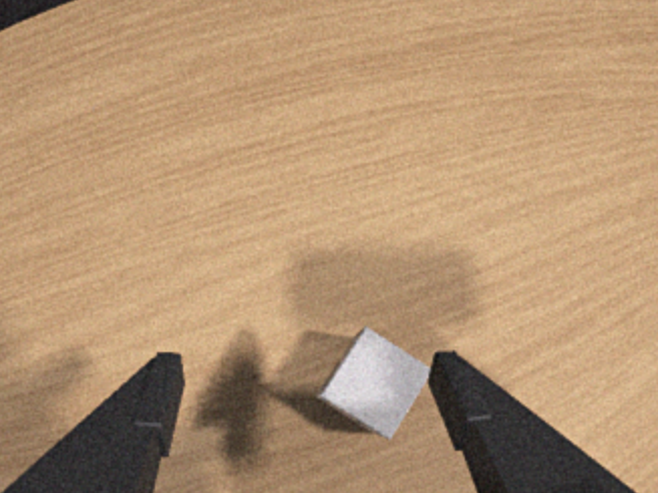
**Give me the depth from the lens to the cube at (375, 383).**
About 15.9 centimeters

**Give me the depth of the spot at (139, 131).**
About 21.8 centimeters

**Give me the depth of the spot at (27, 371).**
About 17.3 centimeters

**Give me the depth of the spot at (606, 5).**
About 30.0 centimeters

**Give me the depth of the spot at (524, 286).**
About 21.0 centimeters

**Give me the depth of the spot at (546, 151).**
About 23.8 centimeters

